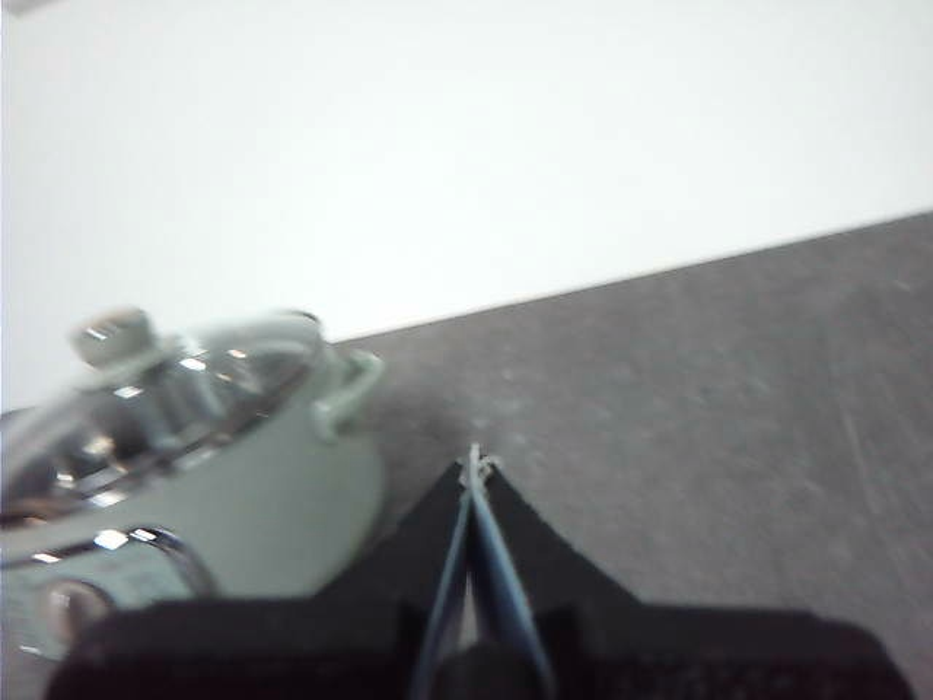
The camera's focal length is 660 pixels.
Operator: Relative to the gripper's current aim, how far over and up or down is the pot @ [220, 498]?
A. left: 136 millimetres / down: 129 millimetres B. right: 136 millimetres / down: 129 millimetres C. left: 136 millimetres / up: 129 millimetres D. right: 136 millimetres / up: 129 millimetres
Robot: A
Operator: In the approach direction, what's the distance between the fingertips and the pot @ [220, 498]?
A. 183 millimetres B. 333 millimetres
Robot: A
